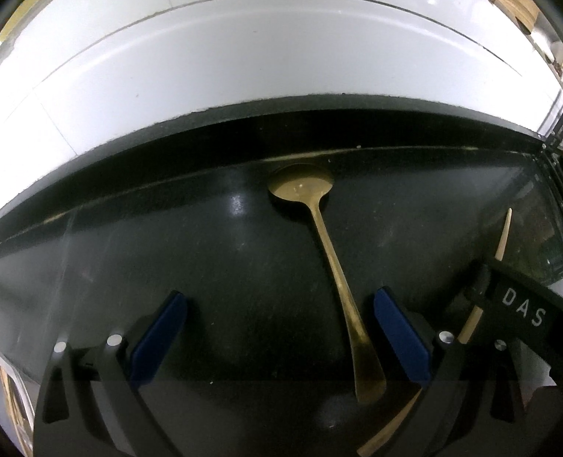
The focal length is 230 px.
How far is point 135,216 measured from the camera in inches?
5.42

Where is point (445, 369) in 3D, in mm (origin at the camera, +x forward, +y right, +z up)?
(48, 54, -46)

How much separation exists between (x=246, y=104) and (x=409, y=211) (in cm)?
13.1

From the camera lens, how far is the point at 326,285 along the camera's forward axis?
116 millimetres

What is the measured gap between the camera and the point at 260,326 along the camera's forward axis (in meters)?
0.107

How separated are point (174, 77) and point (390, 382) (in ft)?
0.674

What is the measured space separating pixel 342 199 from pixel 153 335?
12.7 cm

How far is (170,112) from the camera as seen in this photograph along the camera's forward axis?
123 millimetres

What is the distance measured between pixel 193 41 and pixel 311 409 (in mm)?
197

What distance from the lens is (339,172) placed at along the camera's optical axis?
0.493 feet

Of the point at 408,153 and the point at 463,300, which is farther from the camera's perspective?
the point at 408,153

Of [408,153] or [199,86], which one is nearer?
[199,86]

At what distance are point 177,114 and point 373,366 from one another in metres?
0.187

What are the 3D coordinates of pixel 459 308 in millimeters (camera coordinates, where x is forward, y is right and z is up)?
(103, 114, -51)

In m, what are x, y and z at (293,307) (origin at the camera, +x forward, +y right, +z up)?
(0.111, 0.006, -0.041)

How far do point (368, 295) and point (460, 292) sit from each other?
71 millimetres

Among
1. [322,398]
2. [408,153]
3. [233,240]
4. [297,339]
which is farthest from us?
[408,153]

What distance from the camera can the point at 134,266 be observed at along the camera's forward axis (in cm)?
12.1

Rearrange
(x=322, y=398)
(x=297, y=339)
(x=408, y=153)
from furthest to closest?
(x=408, y=153) → (x=297, y=339) → (x=322, y=398)

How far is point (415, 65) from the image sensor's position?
0.369 ft

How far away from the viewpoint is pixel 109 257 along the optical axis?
12.4 cm

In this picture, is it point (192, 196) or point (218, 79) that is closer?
point (218, 79)

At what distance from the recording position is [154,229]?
133mm
